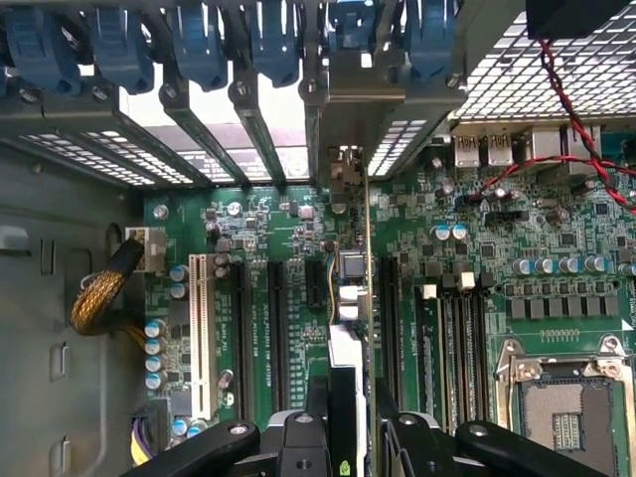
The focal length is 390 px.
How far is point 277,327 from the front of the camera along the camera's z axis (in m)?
0.22

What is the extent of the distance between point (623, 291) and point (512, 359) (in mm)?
76

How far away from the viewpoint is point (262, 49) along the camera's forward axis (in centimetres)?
9.9

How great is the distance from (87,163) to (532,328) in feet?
0.78

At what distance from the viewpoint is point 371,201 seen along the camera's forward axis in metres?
0.22

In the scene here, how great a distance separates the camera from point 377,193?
0.729 feet

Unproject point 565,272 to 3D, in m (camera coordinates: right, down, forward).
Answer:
(0.140, 0.017, 0.219)

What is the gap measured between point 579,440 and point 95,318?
0.827 feet

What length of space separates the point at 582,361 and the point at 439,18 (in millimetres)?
199

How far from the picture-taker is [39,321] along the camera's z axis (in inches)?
5.80

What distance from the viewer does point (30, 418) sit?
0.14 m

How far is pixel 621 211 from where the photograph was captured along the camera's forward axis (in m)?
0.22

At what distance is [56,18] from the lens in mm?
98

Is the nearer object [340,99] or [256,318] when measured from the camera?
[340,99]

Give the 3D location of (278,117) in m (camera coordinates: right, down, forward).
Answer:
(-0.012, -0.040, 0.126)

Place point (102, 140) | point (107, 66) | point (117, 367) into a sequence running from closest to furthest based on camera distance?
point (107, 66) < point (102, 140) < point (117, 367)

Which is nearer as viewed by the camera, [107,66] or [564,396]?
[107,66]

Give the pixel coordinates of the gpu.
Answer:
(345, 369)
